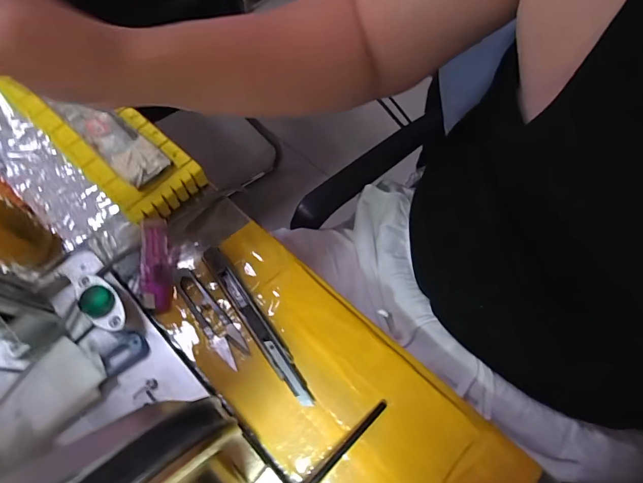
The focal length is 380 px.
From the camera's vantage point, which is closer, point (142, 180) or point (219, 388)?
point (219, 388)

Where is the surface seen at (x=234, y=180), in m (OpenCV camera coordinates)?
(-0.284, -0.199, 1.250)

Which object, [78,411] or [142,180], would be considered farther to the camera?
[142,180]

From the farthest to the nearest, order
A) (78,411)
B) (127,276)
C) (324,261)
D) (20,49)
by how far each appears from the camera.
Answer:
(324,261) > (127,276) > (78,411) > (20,49)

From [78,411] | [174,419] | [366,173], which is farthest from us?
[366,173]

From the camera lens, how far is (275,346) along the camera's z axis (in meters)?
0.31

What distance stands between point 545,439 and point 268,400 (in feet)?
0.85

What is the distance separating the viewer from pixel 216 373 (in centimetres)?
30.6

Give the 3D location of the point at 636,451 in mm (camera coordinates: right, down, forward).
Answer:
(305, 202, 368)

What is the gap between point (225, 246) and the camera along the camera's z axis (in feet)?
1.16

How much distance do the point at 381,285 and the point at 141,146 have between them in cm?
28.6

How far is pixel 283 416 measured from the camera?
29.5 centimetres

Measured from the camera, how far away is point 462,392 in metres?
0.36

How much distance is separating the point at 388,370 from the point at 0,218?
1.115 feet

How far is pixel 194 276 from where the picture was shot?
33.9cm

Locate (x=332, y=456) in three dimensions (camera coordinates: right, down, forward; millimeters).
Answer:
(8, 152, 269)

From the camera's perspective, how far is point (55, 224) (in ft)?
1.25

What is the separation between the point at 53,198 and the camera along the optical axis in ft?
1.29

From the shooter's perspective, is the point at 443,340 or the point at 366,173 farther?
the point at 366,173

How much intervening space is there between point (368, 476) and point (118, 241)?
0.974 feet

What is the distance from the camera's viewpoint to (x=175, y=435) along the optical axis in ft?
0.45

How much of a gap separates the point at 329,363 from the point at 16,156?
0.41 metres

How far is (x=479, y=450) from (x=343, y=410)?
0.10 meters
